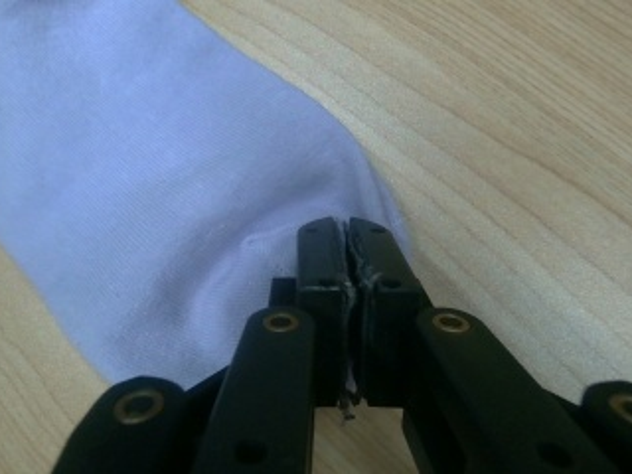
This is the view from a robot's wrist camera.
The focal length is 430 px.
the surface at x=374, y=281 distance to camera: 0.076 m
distance from camera to the surface at x=338, y=184: 0.104 m
the surface at x=30, y=259 depth (from camera): 0.119 m
depth reading for the surface at x=48, y=340: 0.115 m
